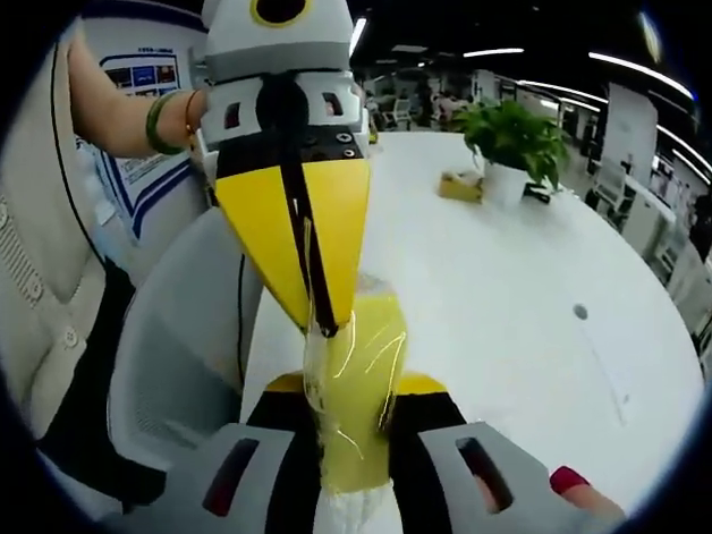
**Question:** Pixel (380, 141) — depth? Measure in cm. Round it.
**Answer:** 131 centimetres

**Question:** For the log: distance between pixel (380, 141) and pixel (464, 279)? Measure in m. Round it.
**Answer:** 1.20 metres

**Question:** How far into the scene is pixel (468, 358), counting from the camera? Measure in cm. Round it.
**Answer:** 29 centimetres

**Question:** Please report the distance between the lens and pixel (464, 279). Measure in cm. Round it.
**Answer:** 41 centimetres

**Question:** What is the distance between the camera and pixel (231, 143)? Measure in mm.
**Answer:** 69 millimetres

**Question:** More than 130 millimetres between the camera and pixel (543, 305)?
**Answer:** Yes

